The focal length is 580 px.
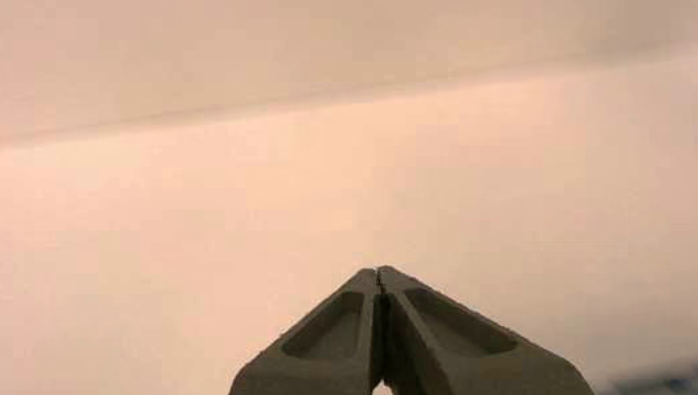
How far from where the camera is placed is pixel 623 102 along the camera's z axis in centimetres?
66.5

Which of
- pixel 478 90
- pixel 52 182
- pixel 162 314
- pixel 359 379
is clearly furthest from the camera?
pixel 478 90

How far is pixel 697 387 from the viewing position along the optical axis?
1.226ft

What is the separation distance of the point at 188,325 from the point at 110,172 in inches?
7.81

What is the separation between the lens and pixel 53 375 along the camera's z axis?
440mm

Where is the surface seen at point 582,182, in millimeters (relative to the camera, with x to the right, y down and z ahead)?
(236, -16, 585)

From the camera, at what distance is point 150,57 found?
1.875 feet

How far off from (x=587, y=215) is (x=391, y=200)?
0.621 ft

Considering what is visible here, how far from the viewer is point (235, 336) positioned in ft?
1.53

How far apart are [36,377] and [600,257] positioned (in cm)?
48.6

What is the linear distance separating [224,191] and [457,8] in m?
0.31

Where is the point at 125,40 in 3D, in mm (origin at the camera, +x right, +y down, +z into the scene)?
(-217, -153, 551)

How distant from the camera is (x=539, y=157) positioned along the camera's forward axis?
60.5cm

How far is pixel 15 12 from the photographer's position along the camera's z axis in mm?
507

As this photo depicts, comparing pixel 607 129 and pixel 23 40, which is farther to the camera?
pixel 607 129

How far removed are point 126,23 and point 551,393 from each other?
552 millimetres

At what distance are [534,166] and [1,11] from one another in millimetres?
529

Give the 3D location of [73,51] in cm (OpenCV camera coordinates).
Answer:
(-26.6, -14.2, 54.6)

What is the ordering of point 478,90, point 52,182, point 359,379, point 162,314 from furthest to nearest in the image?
point 478,90
point 52,182
point 162,314
point 359,379

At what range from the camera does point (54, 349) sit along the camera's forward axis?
455mm

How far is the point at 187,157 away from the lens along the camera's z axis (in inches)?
23.27

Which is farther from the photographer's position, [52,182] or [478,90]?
[478,90]
